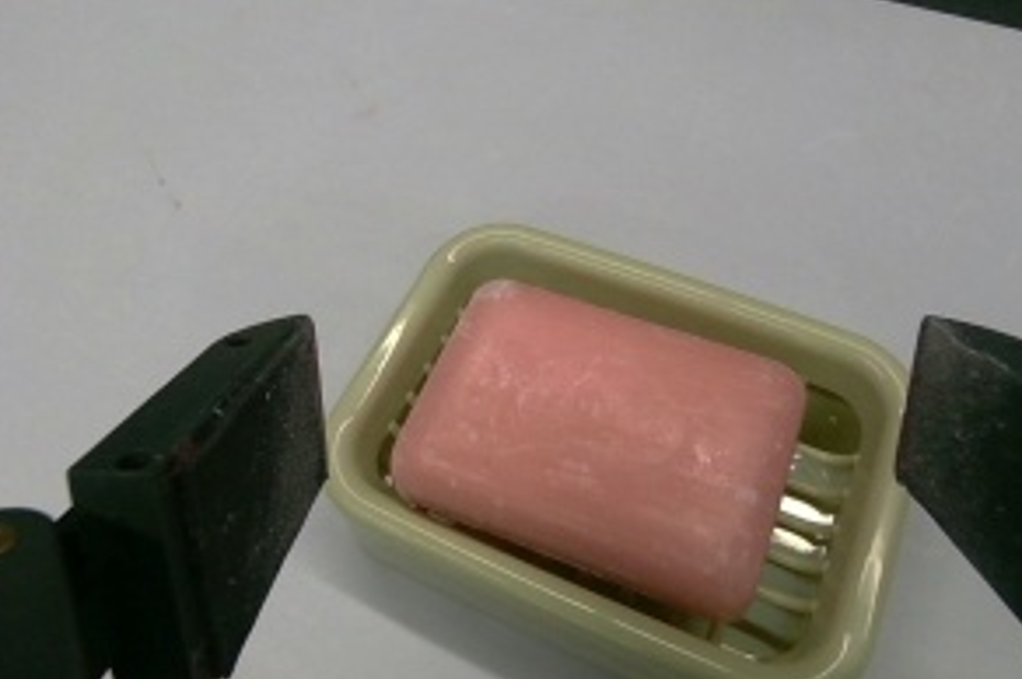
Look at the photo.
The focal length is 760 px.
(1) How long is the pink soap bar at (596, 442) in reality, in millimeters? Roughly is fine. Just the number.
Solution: 74
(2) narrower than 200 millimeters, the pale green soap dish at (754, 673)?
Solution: Yes.
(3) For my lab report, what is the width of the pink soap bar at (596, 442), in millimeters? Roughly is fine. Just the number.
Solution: 51
